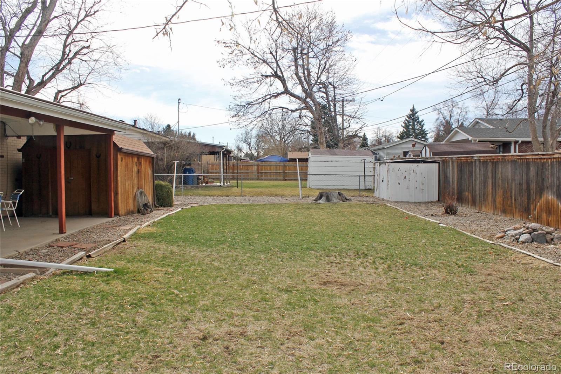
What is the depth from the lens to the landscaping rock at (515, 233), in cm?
750.8
